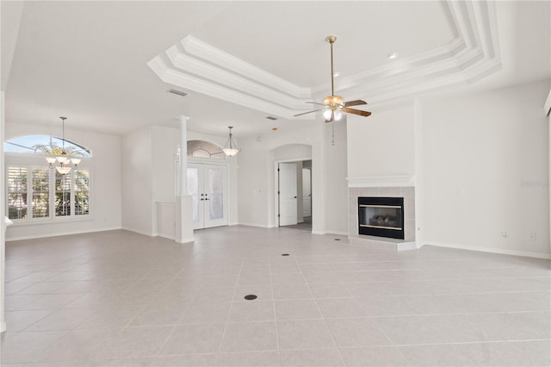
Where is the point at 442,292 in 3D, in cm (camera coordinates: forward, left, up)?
(320, -196, -128)

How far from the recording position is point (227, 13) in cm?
320

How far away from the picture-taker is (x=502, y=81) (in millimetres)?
4520

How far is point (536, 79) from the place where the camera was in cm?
449

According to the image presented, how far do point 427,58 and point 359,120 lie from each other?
6.12ft

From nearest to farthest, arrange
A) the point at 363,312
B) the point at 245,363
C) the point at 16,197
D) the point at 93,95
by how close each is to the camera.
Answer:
the point at 245,363, the point at 363,312, the point at 93,95, the point at 16,197

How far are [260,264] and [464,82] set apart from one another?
15.0 feet

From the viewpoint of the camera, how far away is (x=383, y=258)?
4.73 m

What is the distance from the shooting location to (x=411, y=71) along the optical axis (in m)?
4.75

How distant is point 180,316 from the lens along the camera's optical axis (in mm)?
2709

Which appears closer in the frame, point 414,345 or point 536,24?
point 414,345

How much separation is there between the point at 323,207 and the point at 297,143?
1.99 metres

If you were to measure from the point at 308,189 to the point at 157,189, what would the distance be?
6101 mm

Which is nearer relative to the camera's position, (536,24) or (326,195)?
(536,24)

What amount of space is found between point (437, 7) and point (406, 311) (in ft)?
11.2

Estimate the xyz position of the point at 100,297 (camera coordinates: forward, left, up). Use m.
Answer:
(3.20, 2.05, -1.34)

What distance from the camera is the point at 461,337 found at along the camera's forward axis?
228cm

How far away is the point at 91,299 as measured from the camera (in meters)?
3.16

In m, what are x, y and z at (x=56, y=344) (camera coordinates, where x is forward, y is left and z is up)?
(2.27, 1.82, -1.33)

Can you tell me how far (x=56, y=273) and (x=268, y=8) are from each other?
477cm

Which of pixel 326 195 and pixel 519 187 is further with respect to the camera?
pixel 326 195

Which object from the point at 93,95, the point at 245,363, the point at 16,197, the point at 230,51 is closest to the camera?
the point at 245,363

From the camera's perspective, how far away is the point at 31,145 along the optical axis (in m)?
7.15
